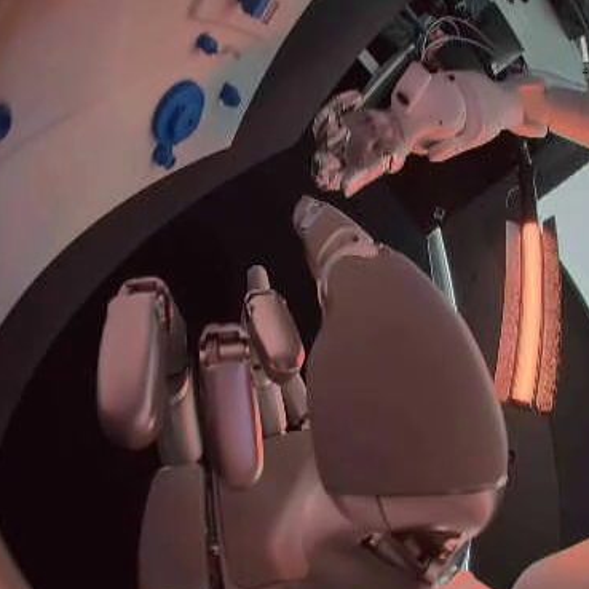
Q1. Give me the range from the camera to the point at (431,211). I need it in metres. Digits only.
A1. 2.39

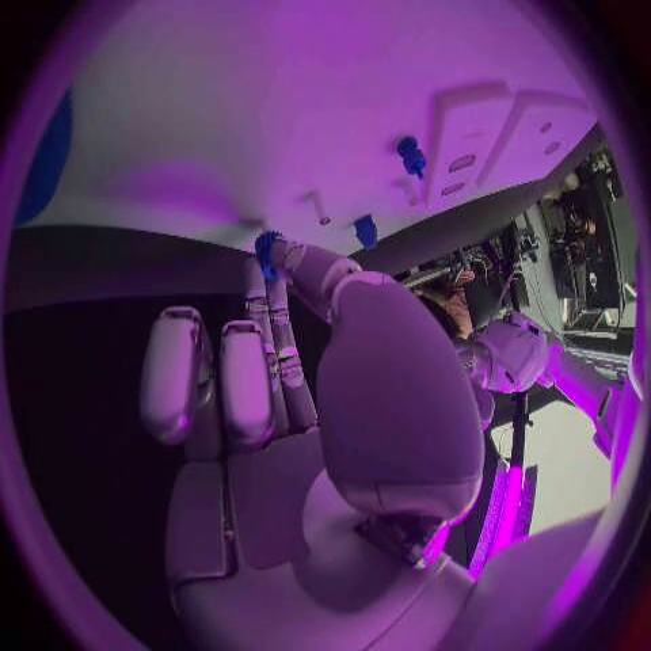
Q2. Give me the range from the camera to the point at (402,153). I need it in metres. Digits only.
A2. 0.09

